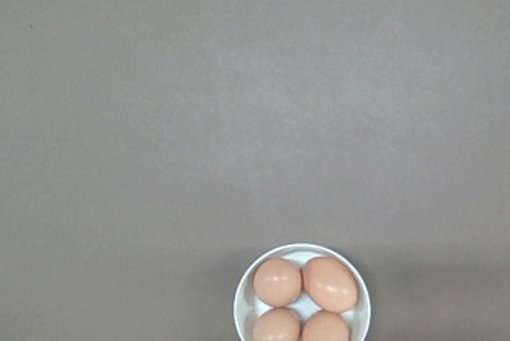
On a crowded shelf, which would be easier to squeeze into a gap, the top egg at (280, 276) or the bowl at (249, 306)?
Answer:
The top egg
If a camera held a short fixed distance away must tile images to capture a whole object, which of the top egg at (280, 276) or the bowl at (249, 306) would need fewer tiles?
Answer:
The top egg
